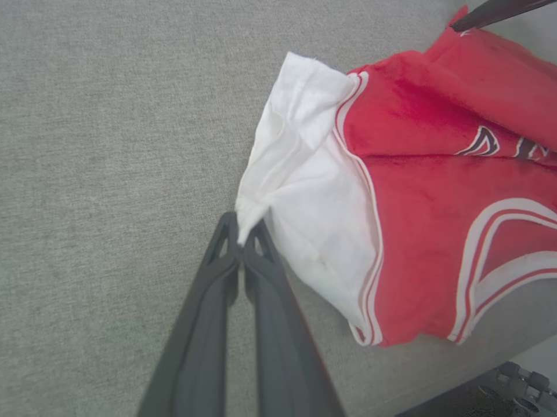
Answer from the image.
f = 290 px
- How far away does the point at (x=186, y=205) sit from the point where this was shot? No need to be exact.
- Roughly 16 cm from the viewpoint.
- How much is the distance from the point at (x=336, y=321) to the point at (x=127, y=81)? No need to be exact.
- Looks like 20 cm.
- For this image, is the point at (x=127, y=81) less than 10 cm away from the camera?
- no
